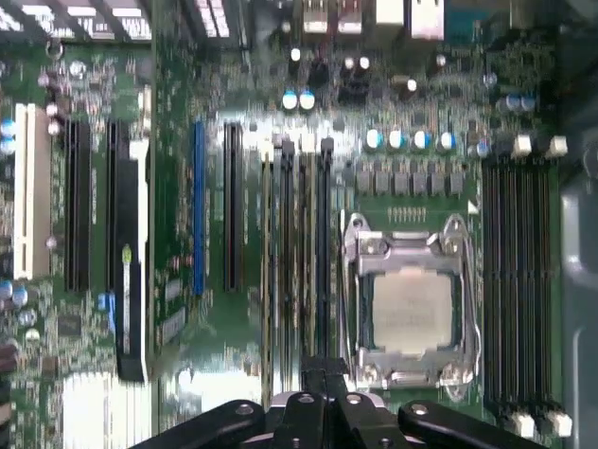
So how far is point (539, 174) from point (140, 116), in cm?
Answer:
22.4 centimeters or so.
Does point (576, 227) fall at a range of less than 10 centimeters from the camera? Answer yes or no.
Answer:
No
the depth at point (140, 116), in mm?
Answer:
Maybe 203 millimeters.
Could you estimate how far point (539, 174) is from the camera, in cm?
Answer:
Approximately 21.0 centimeters.
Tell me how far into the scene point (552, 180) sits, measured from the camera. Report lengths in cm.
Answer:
About 21.4 centimeters.
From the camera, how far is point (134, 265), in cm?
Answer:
It's roughly 13.2 centimeters from the lens.
